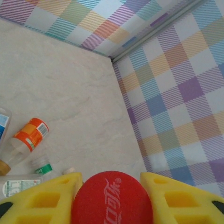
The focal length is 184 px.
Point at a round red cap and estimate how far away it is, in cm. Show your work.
Location: (112, 201)
Edge pixels: (75, 197), (148, 197)
Span in pixels = 148 − 75 = 73 px
Physical span ≈ 2.6 cm
Distance = focal length × physical span / span in pixels = 184 × 2.6 / 73 = 6.6 cm
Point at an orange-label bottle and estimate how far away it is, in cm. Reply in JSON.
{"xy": [26, 140], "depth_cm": 42.6}
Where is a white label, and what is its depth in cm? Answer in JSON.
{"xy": [10, 189], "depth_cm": 36.4}
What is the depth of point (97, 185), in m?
0.07
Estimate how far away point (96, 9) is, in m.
0.68
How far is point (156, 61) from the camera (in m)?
0.90
